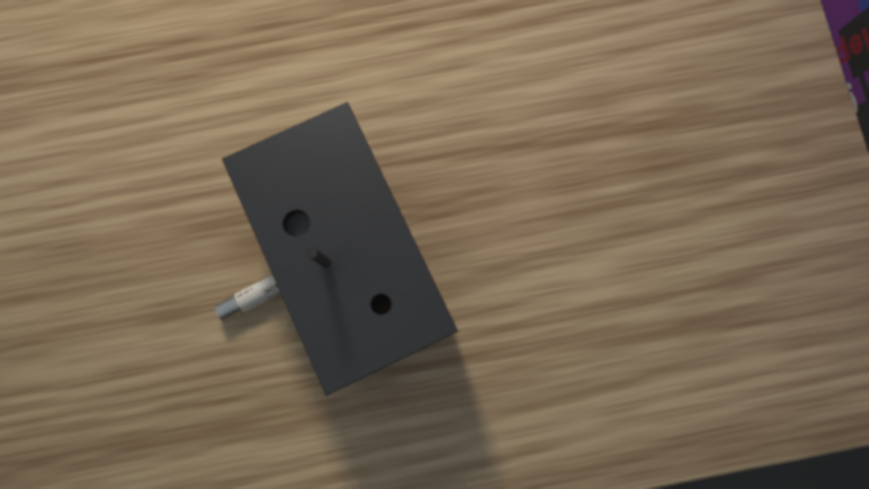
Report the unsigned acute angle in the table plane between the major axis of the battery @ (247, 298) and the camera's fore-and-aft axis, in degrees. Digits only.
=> 63
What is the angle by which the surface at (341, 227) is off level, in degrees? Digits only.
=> 0
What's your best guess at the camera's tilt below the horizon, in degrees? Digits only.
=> 81
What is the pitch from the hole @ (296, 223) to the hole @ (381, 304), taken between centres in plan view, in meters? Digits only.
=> 0.07
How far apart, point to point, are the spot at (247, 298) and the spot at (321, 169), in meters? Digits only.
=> 0.11
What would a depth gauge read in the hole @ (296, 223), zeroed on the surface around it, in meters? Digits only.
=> 0.01
